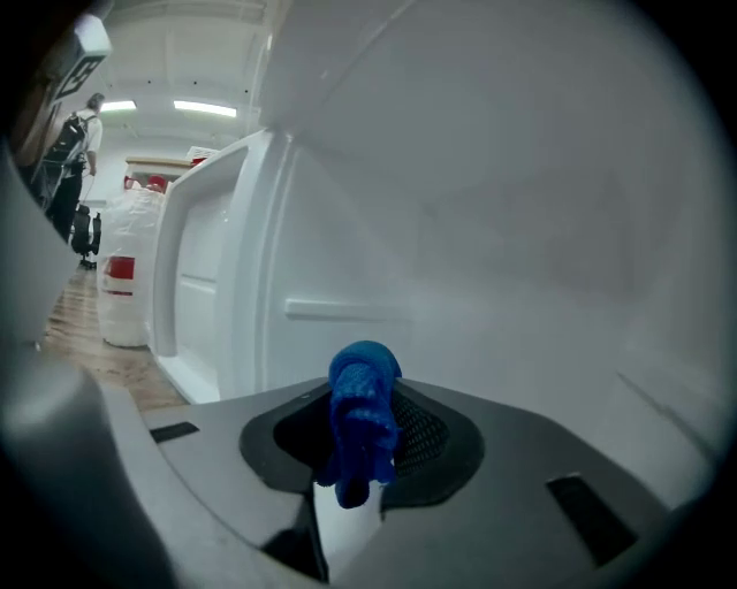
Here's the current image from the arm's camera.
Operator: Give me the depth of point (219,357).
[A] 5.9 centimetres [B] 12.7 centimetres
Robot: B
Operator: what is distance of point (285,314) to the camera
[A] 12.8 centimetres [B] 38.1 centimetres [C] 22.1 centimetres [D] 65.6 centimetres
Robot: A
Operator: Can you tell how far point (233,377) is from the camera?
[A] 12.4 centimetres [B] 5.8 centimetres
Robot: A
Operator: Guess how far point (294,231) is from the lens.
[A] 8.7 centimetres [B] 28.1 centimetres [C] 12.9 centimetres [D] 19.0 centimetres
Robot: C
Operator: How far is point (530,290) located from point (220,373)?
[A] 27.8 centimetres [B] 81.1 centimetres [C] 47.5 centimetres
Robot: A
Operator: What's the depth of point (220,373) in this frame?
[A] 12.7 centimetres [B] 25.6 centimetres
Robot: A
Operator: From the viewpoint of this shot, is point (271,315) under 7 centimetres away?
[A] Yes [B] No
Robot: B
